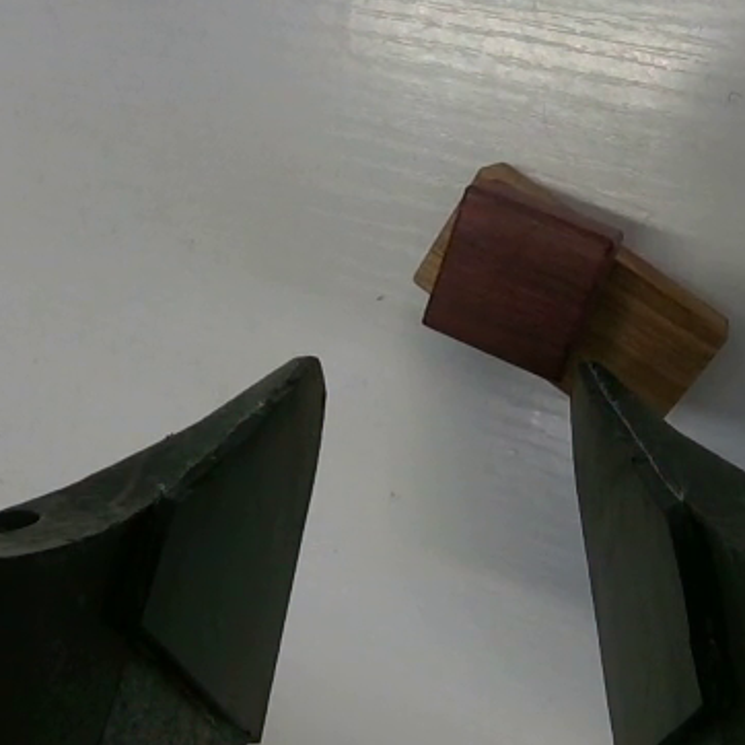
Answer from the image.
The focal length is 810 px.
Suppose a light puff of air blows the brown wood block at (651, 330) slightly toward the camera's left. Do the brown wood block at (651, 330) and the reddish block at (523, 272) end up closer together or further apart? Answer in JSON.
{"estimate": "closer together"}
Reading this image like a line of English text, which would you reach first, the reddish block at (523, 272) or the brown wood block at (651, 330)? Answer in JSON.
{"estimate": "the reddish block"}
